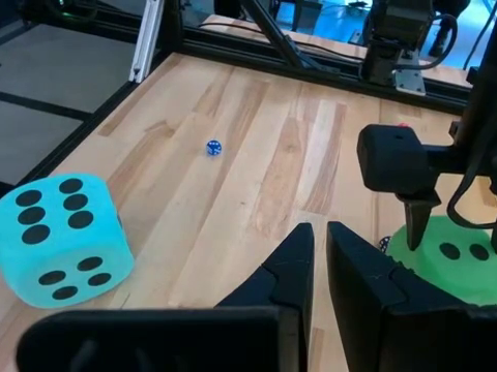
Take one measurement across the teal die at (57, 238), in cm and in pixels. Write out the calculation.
Real span ≈ 10.4 cm
Edge pixels: (37, 181), (80, 302)
Span in the image = √((80 - 37)² + (302 - 181)²) = 128 px
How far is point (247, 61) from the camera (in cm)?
58.0
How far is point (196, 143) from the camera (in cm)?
44.1
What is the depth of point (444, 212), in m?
0.417
